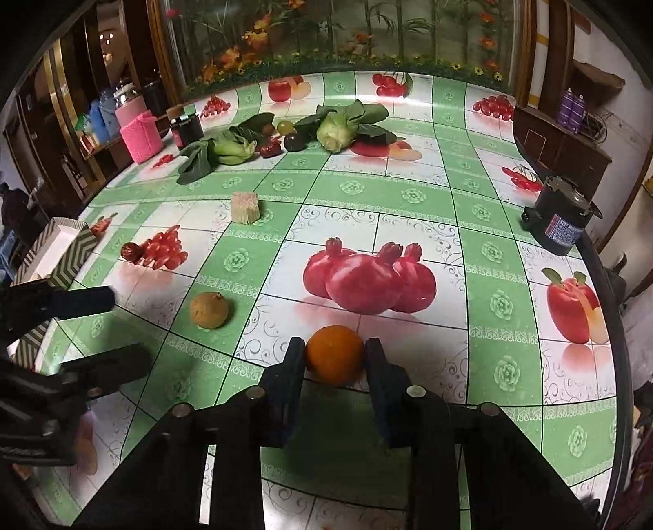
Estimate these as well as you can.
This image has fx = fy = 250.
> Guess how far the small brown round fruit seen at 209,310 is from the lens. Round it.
Approximately 5 in
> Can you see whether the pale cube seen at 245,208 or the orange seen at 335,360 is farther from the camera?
The pale cube
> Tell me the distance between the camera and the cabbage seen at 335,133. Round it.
Approximately 10 in
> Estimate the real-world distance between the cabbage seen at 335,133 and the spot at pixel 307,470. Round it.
Approximately 12 in
